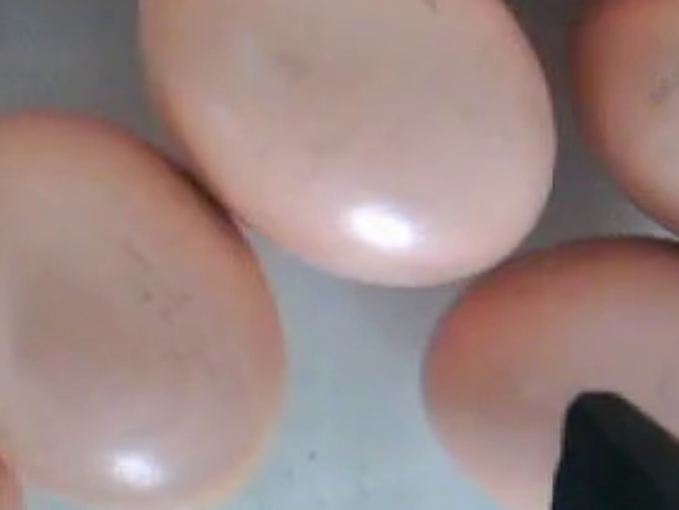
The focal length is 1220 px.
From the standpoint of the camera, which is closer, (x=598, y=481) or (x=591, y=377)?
(x=598, y=481)

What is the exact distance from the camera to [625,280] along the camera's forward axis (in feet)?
0.558

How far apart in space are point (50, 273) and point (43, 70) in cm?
4.4

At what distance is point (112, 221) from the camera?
0.458 feet

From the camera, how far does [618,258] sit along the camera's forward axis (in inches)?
6.80

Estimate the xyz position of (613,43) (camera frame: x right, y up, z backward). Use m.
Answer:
(0.036, 0.028, -0.164)

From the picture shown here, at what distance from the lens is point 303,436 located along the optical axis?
199mm

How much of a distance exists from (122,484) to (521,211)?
0.059m

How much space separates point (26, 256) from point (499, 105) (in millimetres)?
60

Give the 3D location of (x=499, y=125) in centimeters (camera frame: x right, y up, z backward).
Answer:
(1.9, 1.6, -15.0)

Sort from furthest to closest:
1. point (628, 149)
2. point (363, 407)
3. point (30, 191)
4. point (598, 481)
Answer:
1. point (363, 407)
2. point (628, 149)
3. point (30, 191)
4. point (598, 481)

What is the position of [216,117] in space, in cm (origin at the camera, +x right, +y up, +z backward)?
(-1.4, 1.6, -13.8)

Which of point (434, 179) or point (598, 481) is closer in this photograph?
point (598, 481)

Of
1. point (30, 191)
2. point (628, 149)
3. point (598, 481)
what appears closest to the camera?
point (598, 481)

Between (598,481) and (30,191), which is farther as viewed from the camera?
(30,191)

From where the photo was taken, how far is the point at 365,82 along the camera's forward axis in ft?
0.466

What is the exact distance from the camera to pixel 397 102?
0.144m

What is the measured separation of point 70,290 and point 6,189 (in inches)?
0.55

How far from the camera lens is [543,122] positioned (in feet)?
0.514

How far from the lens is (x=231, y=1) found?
0.454 feet

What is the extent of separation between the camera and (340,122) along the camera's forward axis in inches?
5.59

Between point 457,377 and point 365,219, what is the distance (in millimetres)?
38
